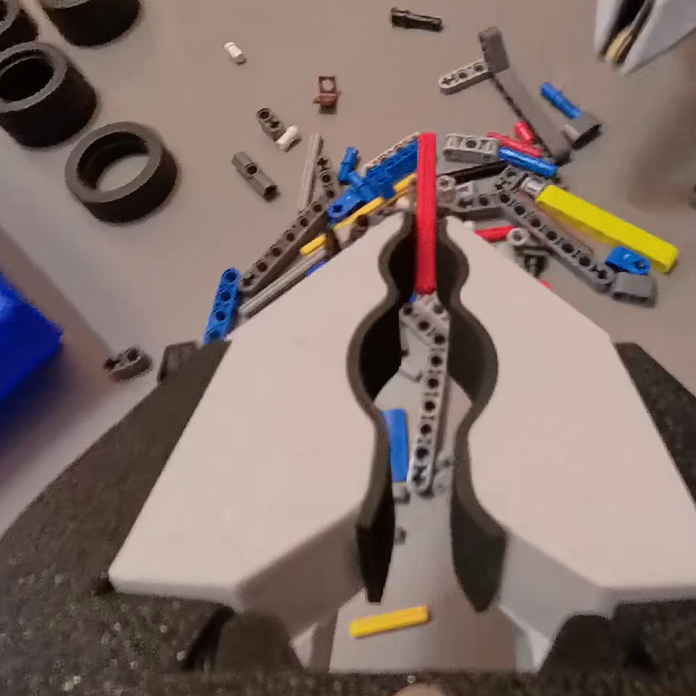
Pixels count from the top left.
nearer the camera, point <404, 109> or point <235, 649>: Point <235, 649>.
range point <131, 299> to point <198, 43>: 5 inches.
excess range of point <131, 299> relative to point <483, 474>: 7 inches.
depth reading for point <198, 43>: 12 inches.
